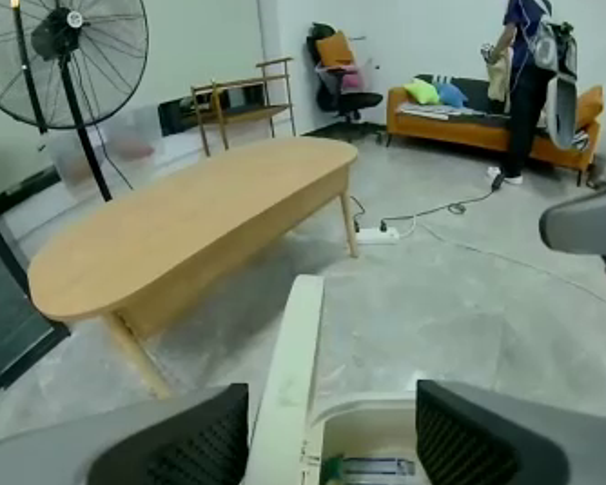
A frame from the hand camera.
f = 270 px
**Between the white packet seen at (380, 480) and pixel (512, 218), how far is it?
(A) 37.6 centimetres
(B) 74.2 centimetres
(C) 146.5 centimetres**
(C) 146.5 centimetres

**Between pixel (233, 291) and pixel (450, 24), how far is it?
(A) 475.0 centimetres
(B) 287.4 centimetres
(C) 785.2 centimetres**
(B) 287.4 centimetres

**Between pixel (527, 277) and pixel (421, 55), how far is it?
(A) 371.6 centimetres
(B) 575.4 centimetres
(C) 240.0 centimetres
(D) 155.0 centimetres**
(C) 240.0 centimetres

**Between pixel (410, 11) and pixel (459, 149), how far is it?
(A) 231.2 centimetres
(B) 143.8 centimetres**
(B) 143.8 centimetres

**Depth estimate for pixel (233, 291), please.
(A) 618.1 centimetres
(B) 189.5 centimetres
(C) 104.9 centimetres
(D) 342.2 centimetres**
(C) 104.9 centimetres

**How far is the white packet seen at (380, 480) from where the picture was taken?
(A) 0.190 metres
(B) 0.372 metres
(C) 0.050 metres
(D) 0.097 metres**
(B) 0.372 metres

